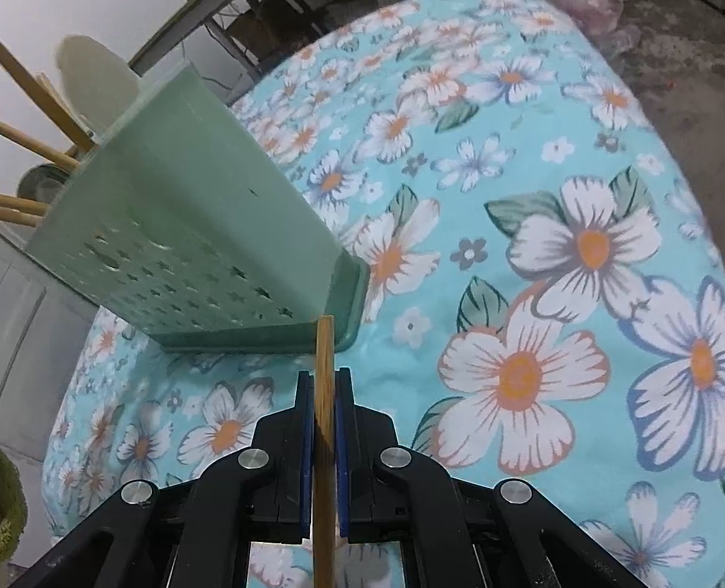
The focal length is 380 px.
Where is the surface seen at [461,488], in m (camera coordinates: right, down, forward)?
(0.023, 0.043, 0.076)

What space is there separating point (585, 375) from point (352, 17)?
1.33 meters

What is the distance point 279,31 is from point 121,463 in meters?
1.76

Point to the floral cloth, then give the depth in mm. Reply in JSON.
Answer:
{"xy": [569, 255], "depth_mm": 144}

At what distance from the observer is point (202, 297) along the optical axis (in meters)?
0.18

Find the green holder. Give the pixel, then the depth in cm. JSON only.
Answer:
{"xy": [195, 230], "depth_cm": 13.3}

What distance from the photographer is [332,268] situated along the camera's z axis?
19.3 centimetres

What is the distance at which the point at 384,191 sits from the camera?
232 mm

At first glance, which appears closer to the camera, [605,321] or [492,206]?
[605,321]

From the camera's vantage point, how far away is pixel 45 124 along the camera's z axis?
3.406 feet

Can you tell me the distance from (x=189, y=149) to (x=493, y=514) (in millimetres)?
142

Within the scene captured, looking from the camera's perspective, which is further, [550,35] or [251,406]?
[550,35]

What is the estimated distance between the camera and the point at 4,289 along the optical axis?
108.0cm

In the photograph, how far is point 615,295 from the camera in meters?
0.13

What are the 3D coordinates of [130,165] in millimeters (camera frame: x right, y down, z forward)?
(-76, -43, 104)

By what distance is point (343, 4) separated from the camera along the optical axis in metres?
1.10

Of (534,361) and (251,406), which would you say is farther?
(251,406)

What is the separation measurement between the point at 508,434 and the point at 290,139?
0.33 metres

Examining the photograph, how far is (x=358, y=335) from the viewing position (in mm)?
187
